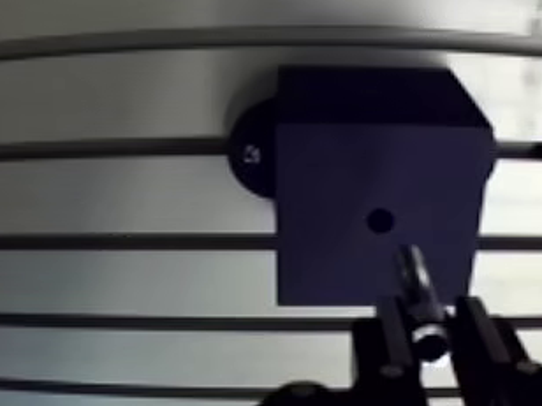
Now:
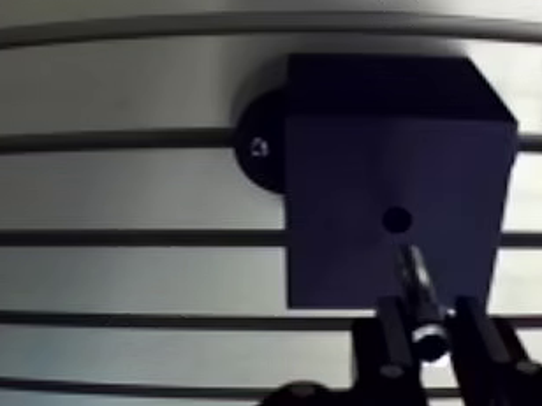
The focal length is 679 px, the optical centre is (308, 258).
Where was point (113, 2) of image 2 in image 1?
[114, 17]
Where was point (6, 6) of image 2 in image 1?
[12, 19]
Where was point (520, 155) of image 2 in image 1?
[498, 162]
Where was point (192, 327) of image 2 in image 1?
[187, 329]
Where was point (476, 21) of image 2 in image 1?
[456, 35]
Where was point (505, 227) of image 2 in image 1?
[483, 231]
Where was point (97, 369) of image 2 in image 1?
[95, 370]
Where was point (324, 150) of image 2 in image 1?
[312, 155]
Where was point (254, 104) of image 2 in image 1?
[246, 114]
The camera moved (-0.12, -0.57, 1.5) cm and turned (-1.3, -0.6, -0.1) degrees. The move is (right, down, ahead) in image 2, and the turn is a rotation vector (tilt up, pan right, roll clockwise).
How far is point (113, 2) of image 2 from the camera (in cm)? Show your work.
Match in image 1: (114, 17)
Lens distortion: too large to triangulate
Estimated depth ≈ 24.9 cm
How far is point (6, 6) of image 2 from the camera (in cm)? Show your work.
Match in image 1: (12, 19)
Lens distortion: too large to triangulate
Estimated depth ≈ 24.7 cm
